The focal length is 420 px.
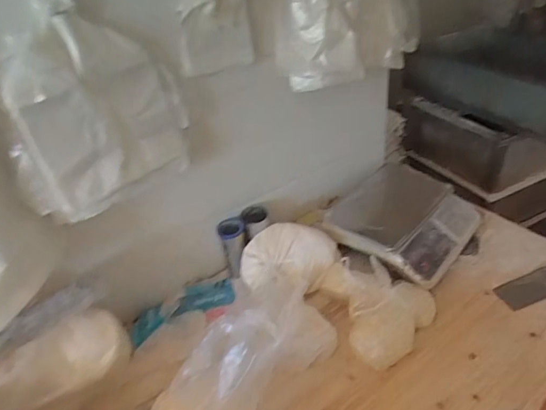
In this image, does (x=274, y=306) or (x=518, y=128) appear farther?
(x=518, y=128)

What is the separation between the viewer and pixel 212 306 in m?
1.05

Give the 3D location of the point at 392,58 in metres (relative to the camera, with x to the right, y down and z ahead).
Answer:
(0.301, -0.366, 1.030)

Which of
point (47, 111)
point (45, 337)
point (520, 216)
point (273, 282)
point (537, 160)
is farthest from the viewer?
point (520, 216)

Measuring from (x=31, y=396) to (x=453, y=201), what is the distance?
3.392 feet

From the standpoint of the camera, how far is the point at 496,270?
1048 millimetres

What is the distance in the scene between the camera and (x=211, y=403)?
800 millimetres

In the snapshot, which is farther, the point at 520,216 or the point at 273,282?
the point at 520,216

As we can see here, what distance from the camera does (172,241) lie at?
109.1 centimetres

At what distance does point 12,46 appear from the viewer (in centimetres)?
64.0

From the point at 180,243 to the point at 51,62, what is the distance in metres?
0.56

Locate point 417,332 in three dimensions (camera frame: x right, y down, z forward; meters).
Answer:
(0.313, 0.275, 0.922)

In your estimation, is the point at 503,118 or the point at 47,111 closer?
the point at 47,111

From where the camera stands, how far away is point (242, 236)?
1082 mm

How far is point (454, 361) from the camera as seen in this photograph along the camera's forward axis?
2.830ft

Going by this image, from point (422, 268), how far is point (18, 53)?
906 mm

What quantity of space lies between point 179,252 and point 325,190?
1.465 ft

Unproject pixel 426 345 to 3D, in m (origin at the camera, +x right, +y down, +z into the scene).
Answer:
(0.322, 0.292, 0.894)

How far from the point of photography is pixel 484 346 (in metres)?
0.88

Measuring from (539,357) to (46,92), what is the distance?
3.341 ft

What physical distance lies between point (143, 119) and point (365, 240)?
600 mm

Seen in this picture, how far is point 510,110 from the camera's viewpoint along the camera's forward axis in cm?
135.7

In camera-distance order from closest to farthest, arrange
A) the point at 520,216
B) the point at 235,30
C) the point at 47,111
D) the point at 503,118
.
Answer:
the point at 47,111 → the point at 235,30 → the point at 503,118 → the point at 520,216
